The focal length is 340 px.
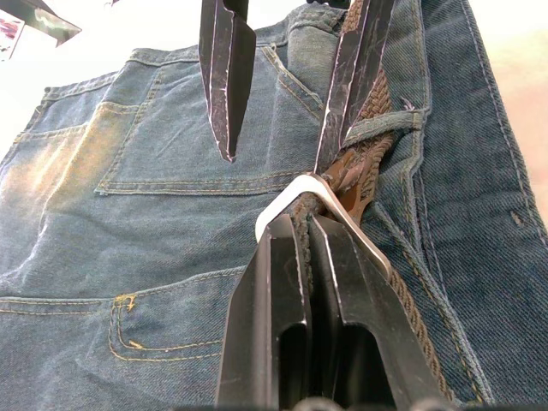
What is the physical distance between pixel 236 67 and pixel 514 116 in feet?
0.44

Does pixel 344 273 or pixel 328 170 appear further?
pixel 328 170

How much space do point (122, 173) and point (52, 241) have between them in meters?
0.07

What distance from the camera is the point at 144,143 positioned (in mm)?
277

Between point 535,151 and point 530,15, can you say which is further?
point 530,15

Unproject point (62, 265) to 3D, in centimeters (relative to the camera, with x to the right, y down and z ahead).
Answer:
(-14.7, 4.4, 23.5)

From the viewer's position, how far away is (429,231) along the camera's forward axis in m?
0.15

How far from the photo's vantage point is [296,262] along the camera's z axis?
0.07 m

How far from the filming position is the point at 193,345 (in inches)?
6.54

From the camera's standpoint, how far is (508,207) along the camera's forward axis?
0.451 ft

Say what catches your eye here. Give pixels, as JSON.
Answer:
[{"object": "braided belt", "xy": [363, 163]}]

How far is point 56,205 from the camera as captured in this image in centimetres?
27.8

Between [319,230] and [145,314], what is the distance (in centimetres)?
14.7

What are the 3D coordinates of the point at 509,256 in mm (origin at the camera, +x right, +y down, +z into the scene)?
(92, 21, 129)

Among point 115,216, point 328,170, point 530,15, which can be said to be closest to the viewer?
point 328,170

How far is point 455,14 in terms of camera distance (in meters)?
0.20

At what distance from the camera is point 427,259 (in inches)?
5.50

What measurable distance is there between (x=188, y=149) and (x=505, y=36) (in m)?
0.21
